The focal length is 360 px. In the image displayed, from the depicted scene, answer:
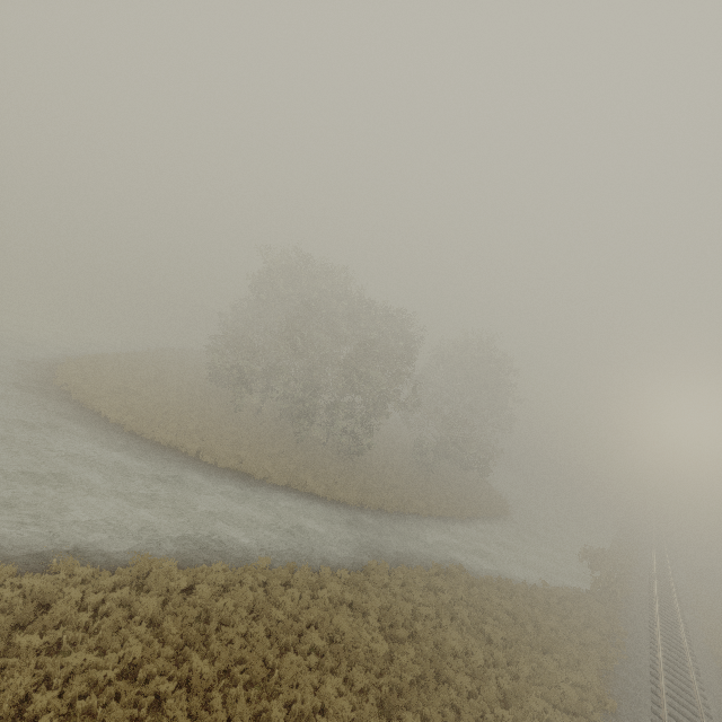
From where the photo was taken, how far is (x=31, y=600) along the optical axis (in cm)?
952

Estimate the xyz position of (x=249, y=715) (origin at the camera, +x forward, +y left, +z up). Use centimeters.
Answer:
(935, 288, -919)

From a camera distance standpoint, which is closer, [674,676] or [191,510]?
[191,510]

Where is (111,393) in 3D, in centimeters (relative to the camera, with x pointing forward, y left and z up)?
(2552, 1766, -227)

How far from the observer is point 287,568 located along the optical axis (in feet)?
50.5

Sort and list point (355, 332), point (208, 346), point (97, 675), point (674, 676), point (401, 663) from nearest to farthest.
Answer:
point (97, 675)
point (401, 663)
point (674, 676)
point (355, 332)
point (208, 346)

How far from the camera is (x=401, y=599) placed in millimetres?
16453

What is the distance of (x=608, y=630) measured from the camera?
74.7 ft

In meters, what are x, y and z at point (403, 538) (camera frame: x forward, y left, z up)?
(23.89, -2.80, -11.76)

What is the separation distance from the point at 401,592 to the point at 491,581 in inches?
307

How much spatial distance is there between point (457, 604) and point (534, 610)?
5.96m

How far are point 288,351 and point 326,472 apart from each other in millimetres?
10368

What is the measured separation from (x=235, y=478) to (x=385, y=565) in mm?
10052

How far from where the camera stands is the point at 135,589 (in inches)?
462

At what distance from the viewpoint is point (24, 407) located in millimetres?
19656

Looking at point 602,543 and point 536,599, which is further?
point 602,543

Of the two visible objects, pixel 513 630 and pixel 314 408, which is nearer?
pixel 513 630

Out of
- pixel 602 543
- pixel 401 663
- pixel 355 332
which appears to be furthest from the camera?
pixel 602 543
